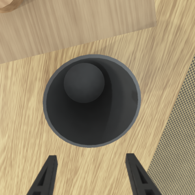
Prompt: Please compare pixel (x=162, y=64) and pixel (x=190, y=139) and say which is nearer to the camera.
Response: pixel (x=162, y=64)

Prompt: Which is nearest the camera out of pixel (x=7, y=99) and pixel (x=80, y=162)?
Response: pixel (x=7, y=99)

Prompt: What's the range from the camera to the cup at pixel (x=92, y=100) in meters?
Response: 0.252 m

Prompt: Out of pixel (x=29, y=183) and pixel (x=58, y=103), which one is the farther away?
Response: pixel (x=29, y=183)

